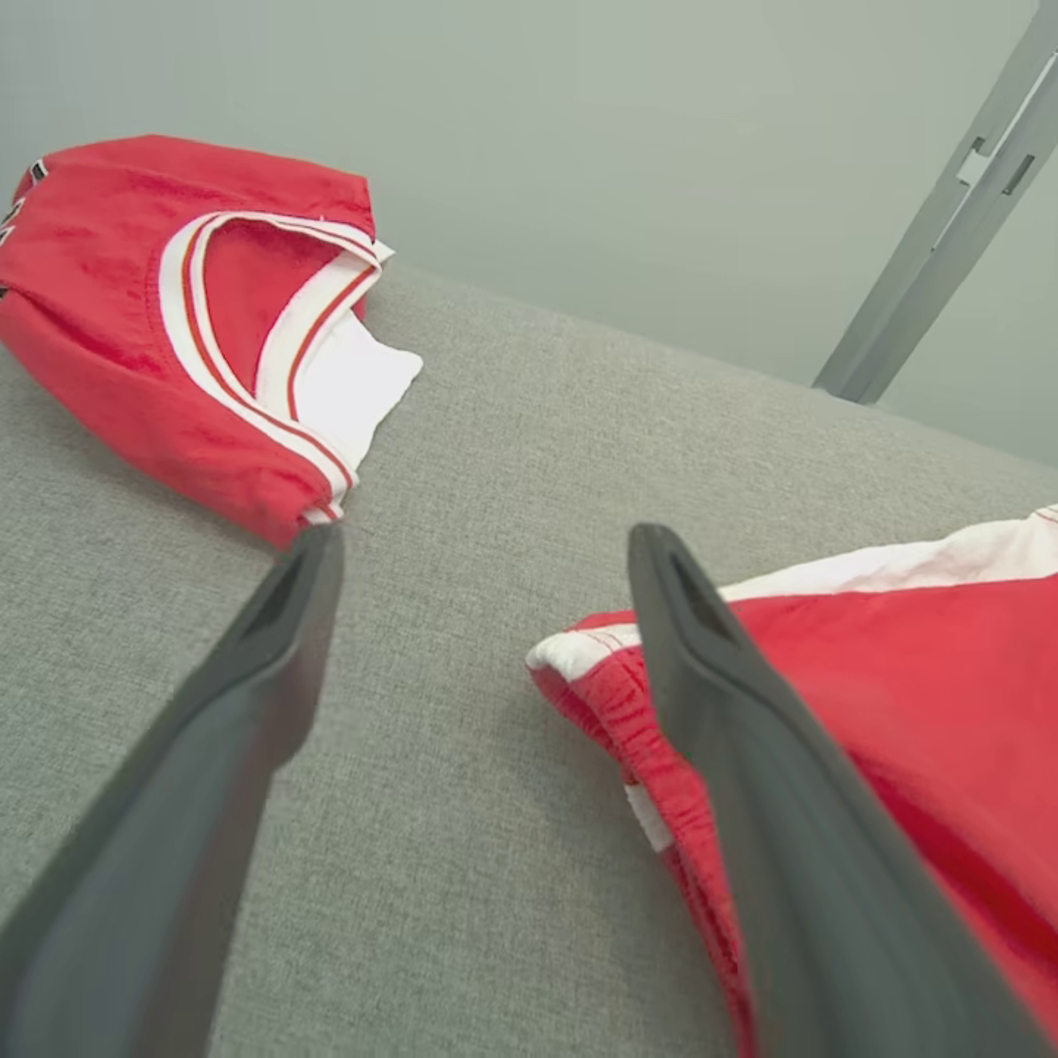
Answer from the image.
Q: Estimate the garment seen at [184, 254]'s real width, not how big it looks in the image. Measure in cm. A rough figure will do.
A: around 17 centimetres
